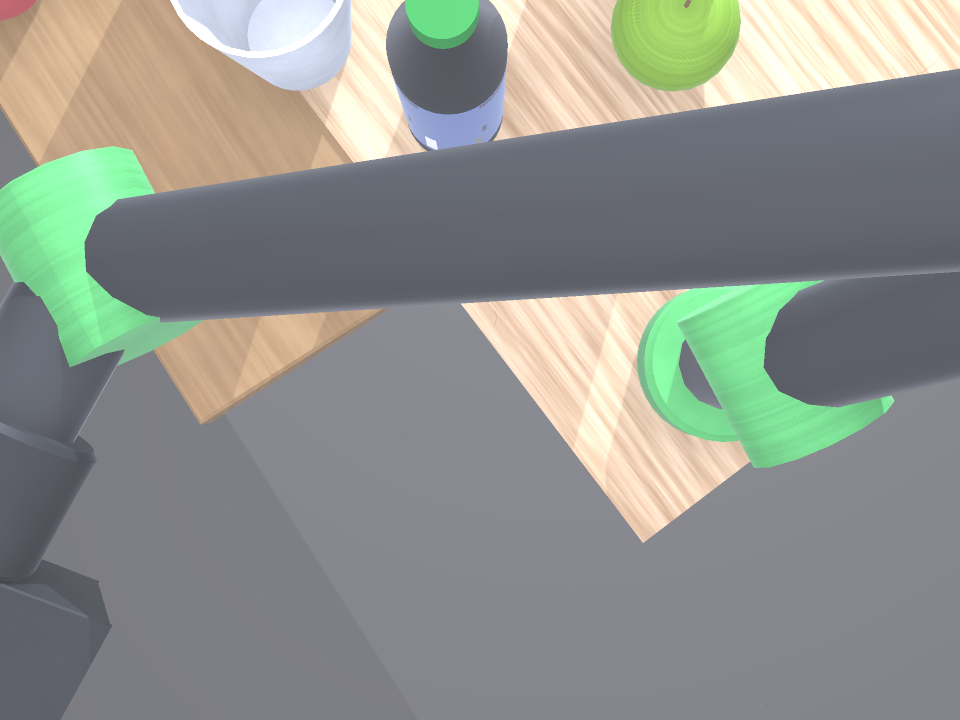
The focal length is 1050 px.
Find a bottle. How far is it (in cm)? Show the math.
Position in the image: (449, 70)
Edge pixels: (392, 75), (505, 75)
Span in the image = 505 − 392 = 113 px
Physical span ≈ 5.2 cm
Depth = focal length × physical span / span in the image = 1050 × 5.2 / 113 = 48.3 cm
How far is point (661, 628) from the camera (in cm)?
147.4
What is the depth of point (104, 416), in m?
1.480
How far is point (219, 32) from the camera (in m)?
0.550
